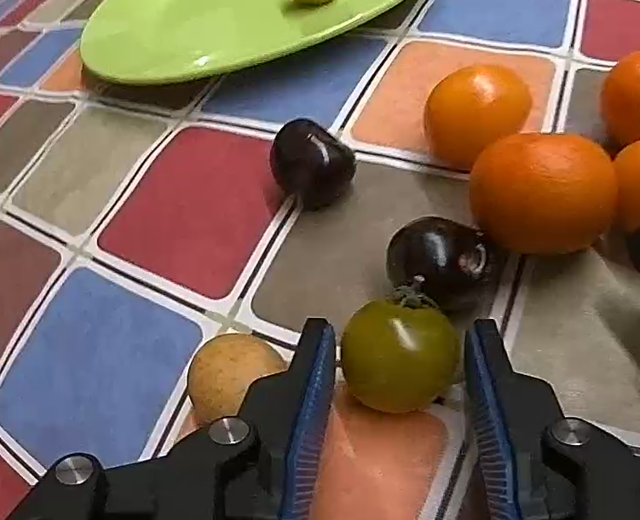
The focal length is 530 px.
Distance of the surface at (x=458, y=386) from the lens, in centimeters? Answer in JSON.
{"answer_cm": 12.8}
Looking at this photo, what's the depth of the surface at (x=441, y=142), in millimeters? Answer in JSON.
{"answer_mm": 157}
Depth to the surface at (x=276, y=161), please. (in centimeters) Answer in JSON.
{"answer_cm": 16.7}
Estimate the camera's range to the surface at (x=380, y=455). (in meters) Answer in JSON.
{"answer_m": 0.123}
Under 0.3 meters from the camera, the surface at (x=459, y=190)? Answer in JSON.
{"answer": true}
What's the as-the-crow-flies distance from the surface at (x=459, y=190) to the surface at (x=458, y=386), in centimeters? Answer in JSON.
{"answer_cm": 6.7}
